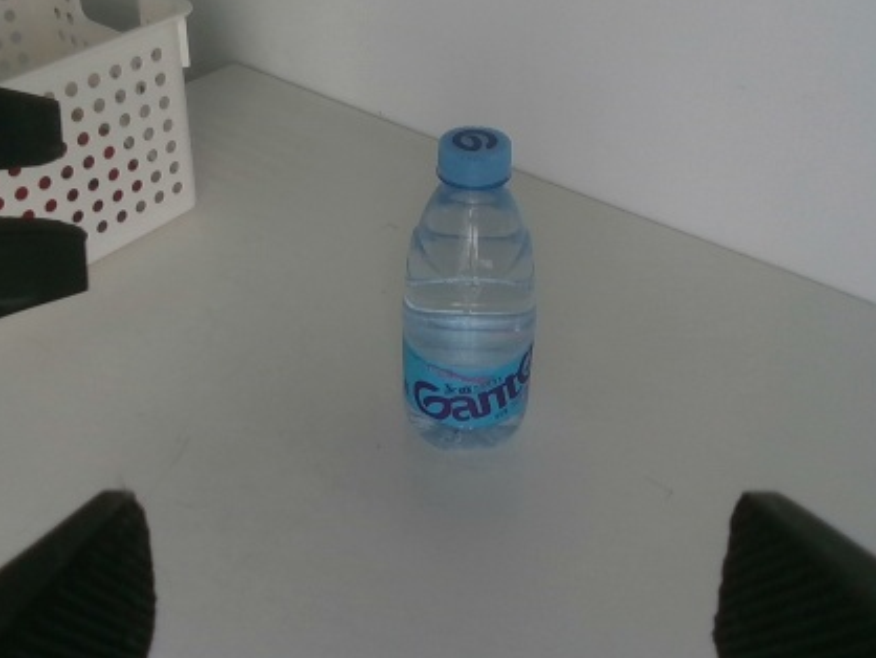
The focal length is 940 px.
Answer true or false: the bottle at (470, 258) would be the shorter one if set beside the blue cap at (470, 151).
false
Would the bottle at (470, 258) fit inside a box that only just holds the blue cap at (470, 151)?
no
